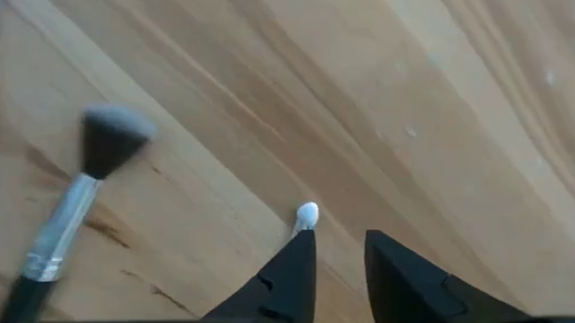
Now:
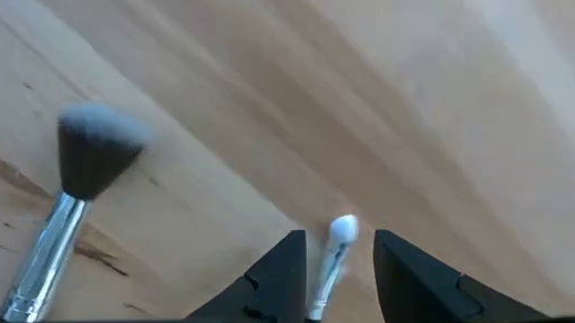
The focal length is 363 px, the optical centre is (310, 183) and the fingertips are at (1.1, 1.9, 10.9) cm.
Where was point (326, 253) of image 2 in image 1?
[293, 233]
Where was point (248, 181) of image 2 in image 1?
[232, 172]
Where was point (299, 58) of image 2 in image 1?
[277, 74]
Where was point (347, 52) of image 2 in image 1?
[315, 71]
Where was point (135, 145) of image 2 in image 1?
[142, 137]
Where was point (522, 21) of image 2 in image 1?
[455, 51]
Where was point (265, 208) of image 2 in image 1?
[245, 195]
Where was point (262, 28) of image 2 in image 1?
[248, 49]
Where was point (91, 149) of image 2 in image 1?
[107, 139]
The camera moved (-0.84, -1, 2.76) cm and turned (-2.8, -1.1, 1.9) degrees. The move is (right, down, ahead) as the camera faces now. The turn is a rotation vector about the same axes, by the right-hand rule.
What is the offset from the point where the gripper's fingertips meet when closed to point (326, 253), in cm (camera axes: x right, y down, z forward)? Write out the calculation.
Match in image 1: (293, 233)
Lens distortion: small
With the camera's turn undone = (293, 233) rotated by (2.8, 1.1, -1.9) degrees = (301, 215)
Disparity in y = 215 − 253 = -38 px
Pixels from centre = 215 − 183 = 32 px
Depth = (focal length × move down − pixels from centre × move ahead) ÷ disparity = (363 × (-1) − 32 × 2.76) ÷ (-38) = (-363 − 88.32) ÷ (-38) = -451.32 ÷ (-38) = 11.9 cm
Right of the camera = (x − centre x) × depth ÷ focal length = (326 − 310) × 11.9 ÷ 363 = 0.5 cm
Down from the camera = (y − centre y) × depth ÷ focal length = (253 − 183) × 11.9 ÷ 363 = 2.3 cm
Offset = (right, down, depth) − fingertips = (0.5, 2.3, 11.9) − (1.1, 1.9, 10.9) = (-0.6, 0.4, 1.0) cm
Would the fingertips close on that exact spot? maybe
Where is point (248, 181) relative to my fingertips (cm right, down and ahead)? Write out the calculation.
Match in image 1: (232, 172)
Lens distortion: small
With the camera's turn undone = (232, 172) rotated by (2.8, 1.1, -1.9) degrees = (238, 157)
Disparity in y = 157 − 181 = -24 px
Pixels from centre = 157 − 183 = -26 px
Depth = (focal length × move down − pixels from centre × move ahead) ÷ disparity = (363 × (-1) − (-26) × 2.76) ÷ (-24) = (-363 − (-71.76)) ÷ (-24) = -291.24 ÷ (-24) = 12.1 cm
Right of the camera = (x − centre x) × depth ÷ focal length = (248 − 310) × 12.1 ÷ 363 = -2.1 cm
Down from the camera = (y − centre y) × depth ÷ focal length = (181 − 183) × 12.1 ÷ 363 = -0.1 cm
Offset = (right, down, depth) − fingertips = (-2.1, -0.1, 12.1) − (1.1, 1.9, 10.9) = (-3.2, -2.0, 1.2) cm
Would the fingertips close on that exact spot? no
